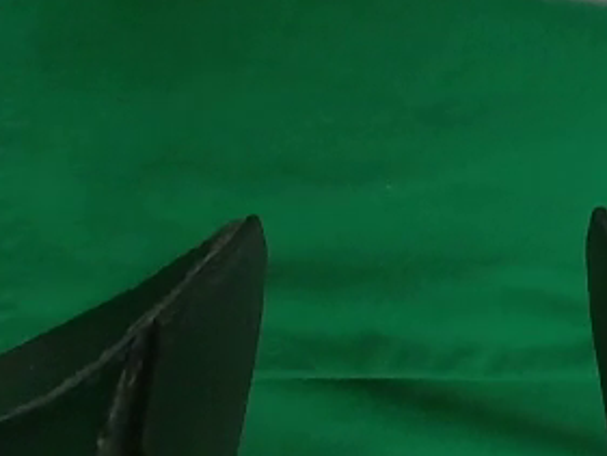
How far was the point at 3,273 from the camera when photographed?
7.53 inches

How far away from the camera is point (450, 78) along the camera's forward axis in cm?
19.4

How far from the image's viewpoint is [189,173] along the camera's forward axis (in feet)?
0.635

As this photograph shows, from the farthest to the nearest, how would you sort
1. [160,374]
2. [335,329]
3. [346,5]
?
[335,329], [346,5], [160,374]

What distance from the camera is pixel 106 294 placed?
0.654ft

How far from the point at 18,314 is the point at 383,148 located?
0.087m

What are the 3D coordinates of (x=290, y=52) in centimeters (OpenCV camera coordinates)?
(-0.3, -3.8, 18.4)

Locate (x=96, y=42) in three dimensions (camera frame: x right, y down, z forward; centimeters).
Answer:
(-4.1, -3.8, 17.5)

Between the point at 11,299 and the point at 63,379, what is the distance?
11.4 centimetres

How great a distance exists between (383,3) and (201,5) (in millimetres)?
39

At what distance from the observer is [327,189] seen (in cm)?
20.3

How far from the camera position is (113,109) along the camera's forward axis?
183 millimetres

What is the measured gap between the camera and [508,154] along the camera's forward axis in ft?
0.685

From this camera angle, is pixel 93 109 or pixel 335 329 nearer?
pixel 93 109

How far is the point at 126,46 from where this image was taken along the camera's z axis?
17.7cm

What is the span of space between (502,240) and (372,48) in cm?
6.7

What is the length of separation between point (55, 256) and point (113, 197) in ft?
0.057

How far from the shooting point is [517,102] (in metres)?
0.202

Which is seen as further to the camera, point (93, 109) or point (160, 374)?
point (93, 109)

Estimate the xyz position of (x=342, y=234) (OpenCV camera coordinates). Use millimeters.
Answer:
(10, 1, 210)

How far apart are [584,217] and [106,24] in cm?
13.2

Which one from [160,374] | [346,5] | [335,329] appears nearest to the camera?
[160,374]
